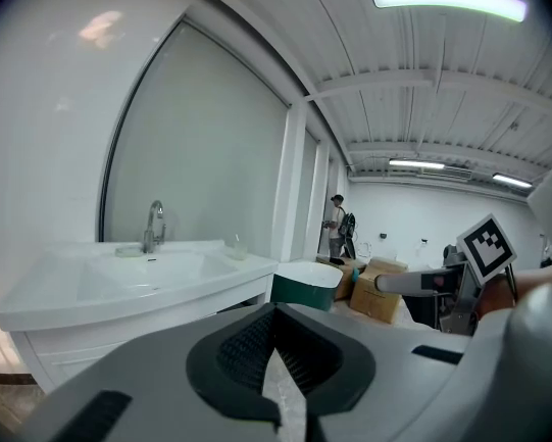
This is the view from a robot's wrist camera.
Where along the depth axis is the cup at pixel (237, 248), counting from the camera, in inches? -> Maybe 32.7 inches.
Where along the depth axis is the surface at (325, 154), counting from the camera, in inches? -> Maybe 106.8 inches.
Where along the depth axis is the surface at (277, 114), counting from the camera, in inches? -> Maybe 67.4 inches.
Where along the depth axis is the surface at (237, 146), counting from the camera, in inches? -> Maybe 50.3 inches.
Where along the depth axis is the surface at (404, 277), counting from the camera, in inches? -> Maybe 6.3 inches.
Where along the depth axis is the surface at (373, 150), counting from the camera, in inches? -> Maybe 116.5 inches.
